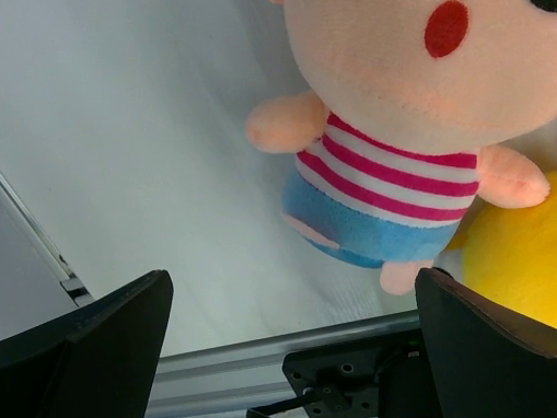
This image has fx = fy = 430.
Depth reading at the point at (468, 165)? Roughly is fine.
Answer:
about 17 cm
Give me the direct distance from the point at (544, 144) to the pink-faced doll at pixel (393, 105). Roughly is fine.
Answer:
about 13 cm
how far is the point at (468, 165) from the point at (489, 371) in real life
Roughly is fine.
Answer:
about 10 cm
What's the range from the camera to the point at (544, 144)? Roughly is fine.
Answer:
about 22 cm
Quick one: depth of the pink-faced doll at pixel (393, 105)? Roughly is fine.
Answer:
about 14 cm
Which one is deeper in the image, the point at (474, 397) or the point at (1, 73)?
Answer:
the point at (1, 73)
